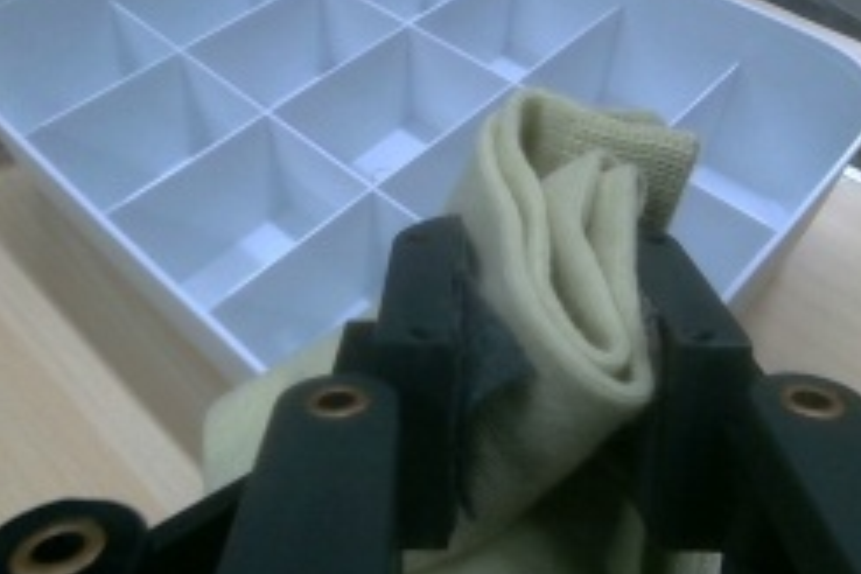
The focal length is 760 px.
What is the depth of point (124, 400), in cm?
28.6
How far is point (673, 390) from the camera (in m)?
0.074
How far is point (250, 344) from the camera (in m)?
0.270
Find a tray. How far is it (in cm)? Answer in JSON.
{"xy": [274, 71], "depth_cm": 37.7}
